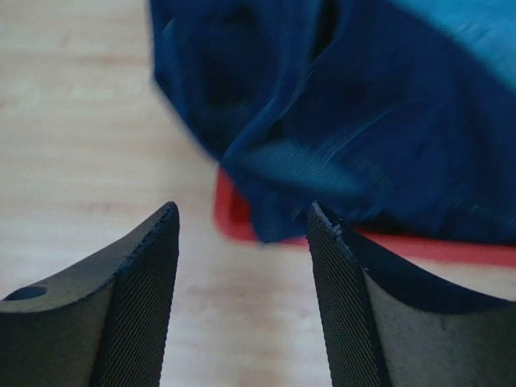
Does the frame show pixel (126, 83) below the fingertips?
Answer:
No.
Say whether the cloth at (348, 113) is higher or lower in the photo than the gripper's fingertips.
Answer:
In the photo, the cloth at (348, 113) appears higher than the gripper's fingertips.
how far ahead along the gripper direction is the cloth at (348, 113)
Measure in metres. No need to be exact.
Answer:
0.12 m from the fingertips.
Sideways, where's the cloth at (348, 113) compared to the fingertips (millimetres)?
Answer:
Maybe 67 mm right.
